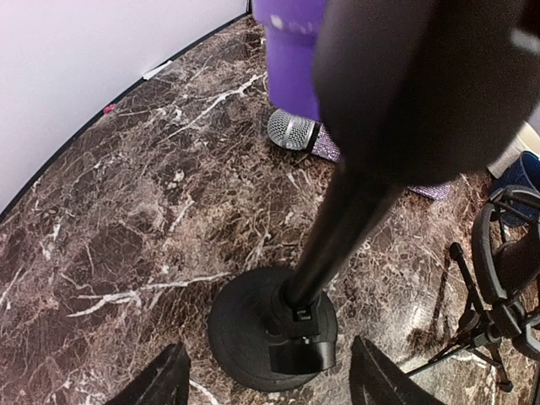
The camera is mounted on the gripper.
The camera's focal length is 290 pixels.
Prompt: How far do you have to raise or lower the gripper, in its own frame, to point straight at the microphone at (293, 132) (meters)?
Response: Move 0.031 meters up.

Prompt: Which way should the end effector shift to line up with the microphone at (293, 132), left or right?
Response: I'd say right.

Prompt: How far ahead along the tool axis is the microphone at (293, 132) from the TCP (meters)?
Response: Still 0.259 meters.

